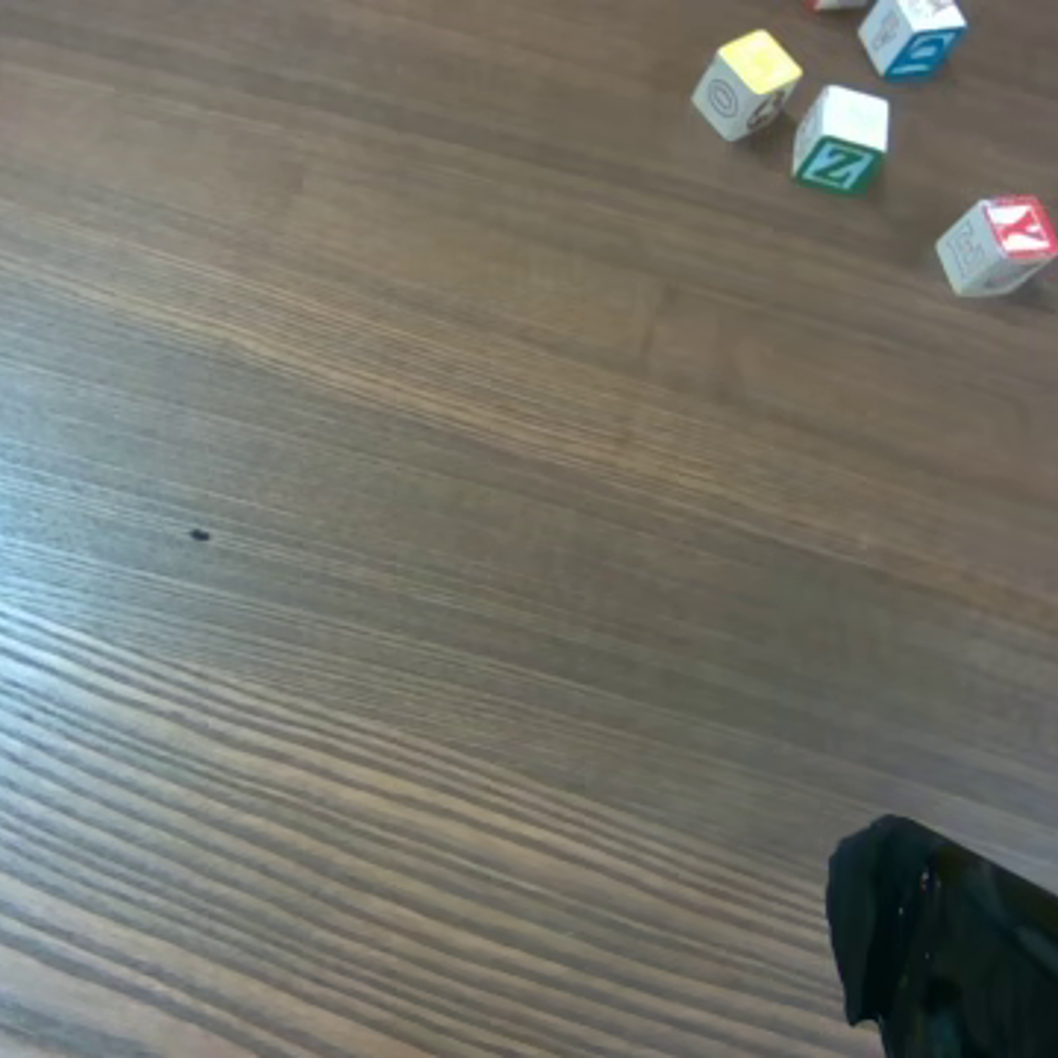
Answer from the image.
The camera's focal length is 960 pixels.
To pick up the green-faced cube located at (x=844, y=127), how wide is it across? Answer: 1.5 inches.
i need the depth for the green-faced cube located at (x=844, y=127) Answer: 16.5 inches.
